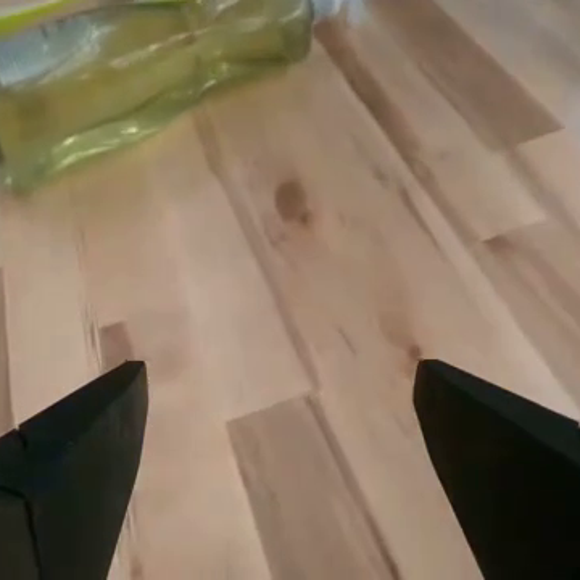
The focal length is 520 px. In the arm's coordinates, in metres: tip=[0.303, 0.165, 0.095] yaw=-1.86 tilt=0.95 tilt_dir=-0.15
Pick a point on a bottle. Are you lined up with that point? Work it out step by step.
Bottle: pixel (136, 70)
Going straight down, the gripper lands at: (323, 492)
Gap right in the image ≈ -0.081 m
Gap up in the image ≈ 0.218 m
Image right, in the arm's axes = (cos(yaw), sin(yaw)) = (cos(-1.86), sin(-1.86)) = (-0.285, -0.958)
Image up, in the arm's axes = (-sin(yaw), cos(yaw)) = (0.958, -0.285)
Move = gap right · image right + gap up · image up = -0.081 · (-0.285, -0.958) + 0.218 · (0.958, -0.285) = (0.232, 0.015) m
New position = tip + move = (0.303, 0.165) + (0.232, 0.015) = (0.535, 0.180) m
Distance to move = √(0.232² + 0.015²) = 0.232 m
Lined up (within 0.02 m)? 0.232 ≥ 0.02, so no
